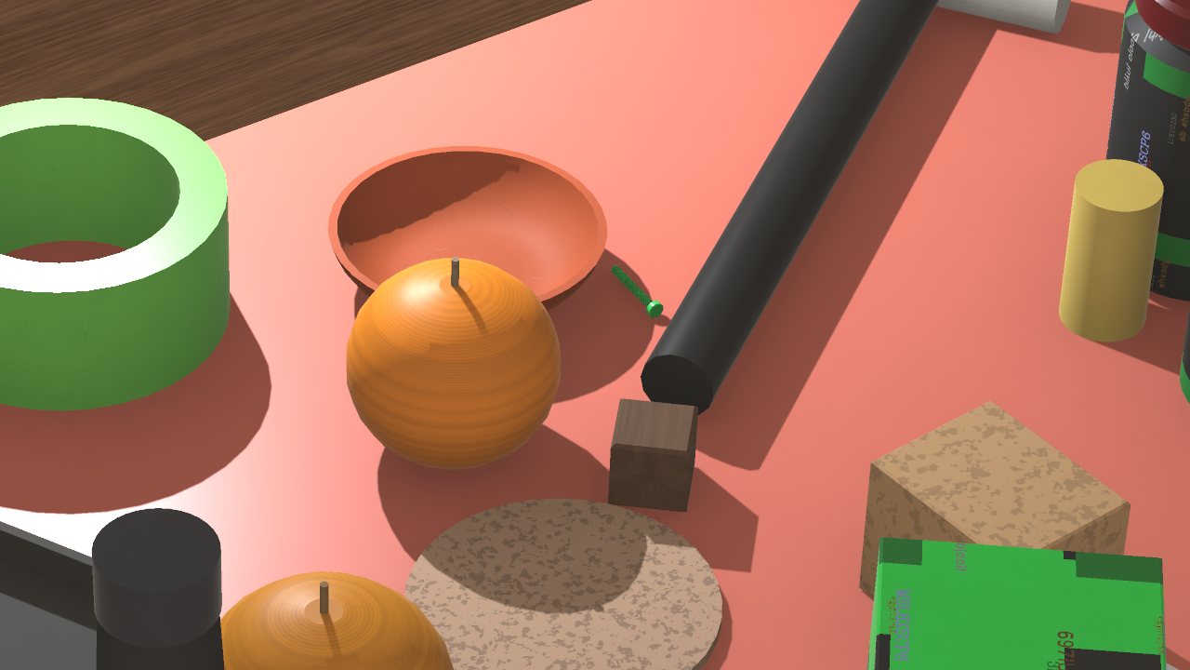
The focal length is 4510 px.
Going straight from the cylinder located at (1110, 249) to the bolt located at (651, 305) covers 0.15 m.
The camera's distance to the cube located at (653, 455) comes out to 1.41 m.
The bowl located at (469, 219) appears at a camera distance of 1.53 m.
